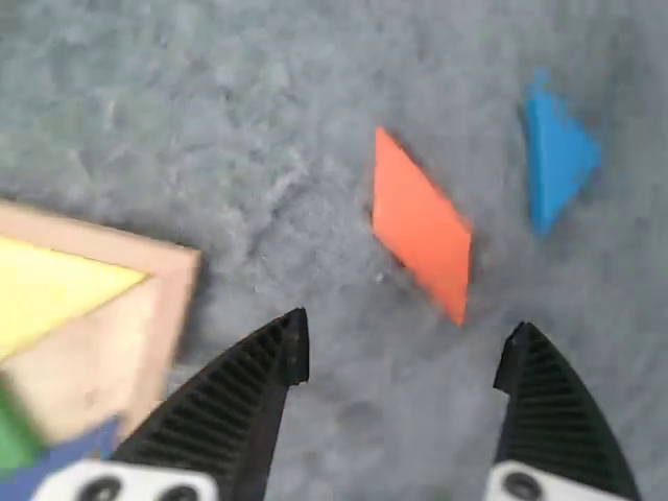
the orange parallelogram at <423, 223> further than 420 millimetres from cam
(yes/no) No
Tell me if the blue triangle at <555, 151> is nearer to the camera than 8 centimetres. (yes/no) No
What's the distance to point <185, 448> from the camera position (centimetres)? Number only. 8.3
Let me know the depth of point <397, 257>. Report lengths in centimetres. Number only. 17.3
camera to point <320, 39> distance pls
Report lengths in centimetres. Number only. 16.4
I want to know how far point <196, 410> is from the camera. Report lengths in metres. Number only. 0.091
